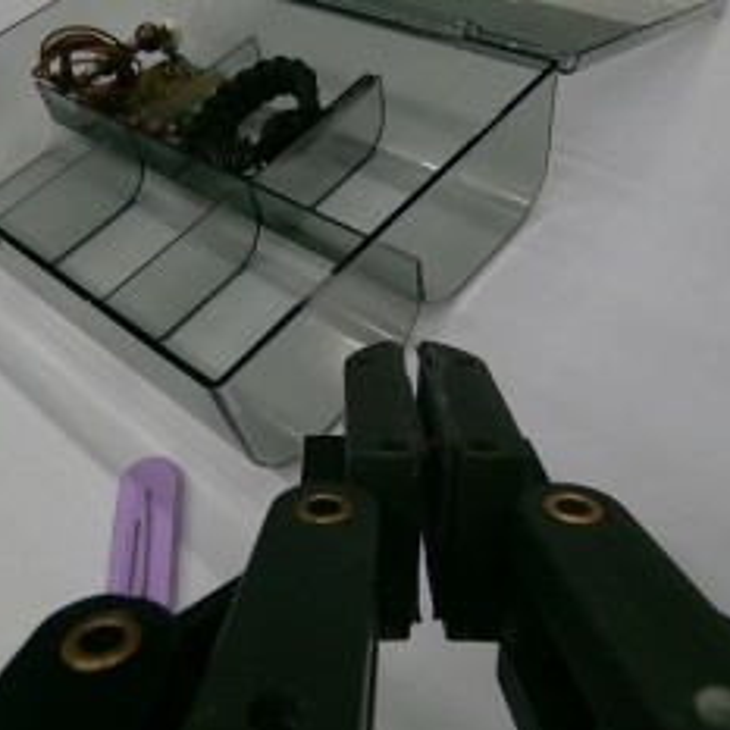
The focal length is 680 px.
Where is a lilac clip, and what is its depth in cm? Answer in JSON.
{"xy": [145, 549], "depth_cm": 15.5}
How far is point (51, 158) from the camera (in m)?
0.26
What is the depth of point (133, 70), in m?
0.24
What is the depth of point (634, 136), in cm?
21.8
